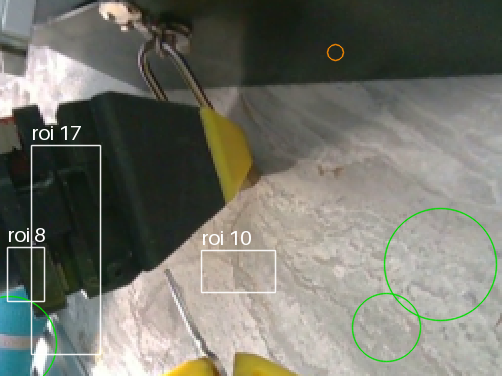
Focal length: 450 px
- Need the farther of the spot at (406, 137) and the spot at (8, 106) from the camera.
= spot at (8, 106)
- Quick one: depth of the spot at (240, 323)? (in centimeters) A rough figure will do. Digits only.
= 19
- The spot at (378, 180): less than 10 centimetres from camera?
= no
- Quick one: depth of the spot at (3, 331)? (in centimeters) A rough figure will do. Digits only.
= 28
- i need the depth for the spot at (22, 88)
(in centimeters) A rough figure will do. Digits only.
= 49
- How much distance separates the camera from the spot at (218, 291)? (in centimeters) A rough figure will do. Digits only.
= 21
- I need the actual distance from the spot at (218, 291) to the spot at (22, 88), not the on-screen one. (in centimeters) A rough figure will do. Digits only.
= 40
